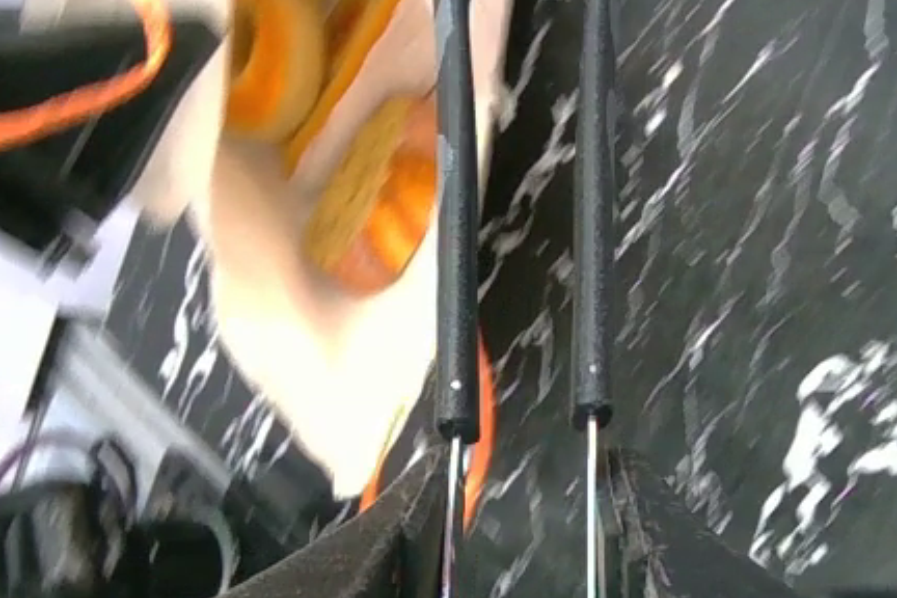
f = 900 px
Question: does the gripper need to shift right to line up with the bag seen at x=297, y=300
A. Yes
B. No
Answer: B.

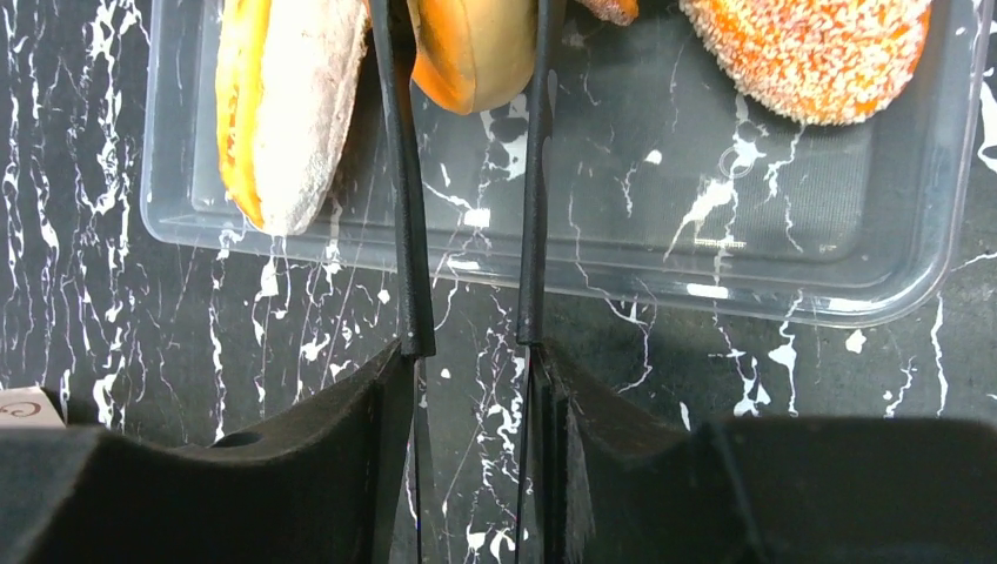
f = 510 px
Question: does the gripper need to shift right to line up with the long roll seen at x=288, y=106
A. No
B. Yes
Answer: A.

